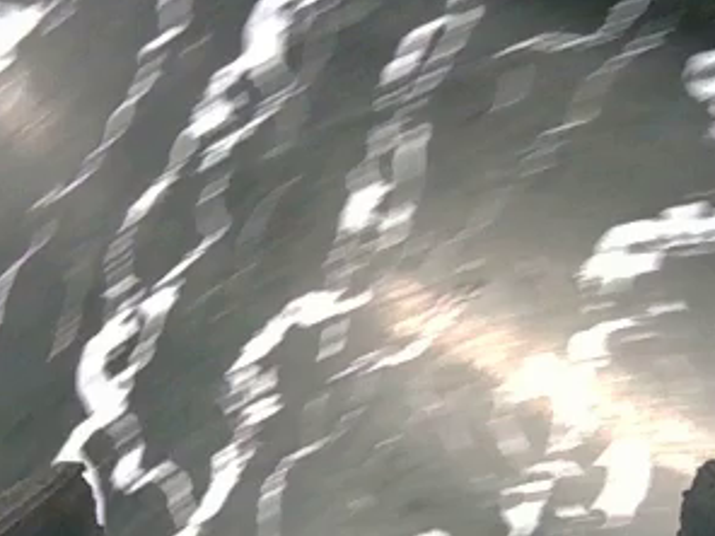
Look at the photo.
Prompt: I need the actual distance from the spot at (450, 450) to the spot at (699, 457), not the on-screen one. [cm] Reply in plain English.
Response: The segment joining the spot at (450, 450) and the spot at (699, 457) has a length of 8.1 centimeters.

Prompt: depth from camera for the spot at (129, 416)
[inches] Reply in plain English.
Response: In camera coordinates, the spot at (129, 416) has a depth of 14.3 inches.

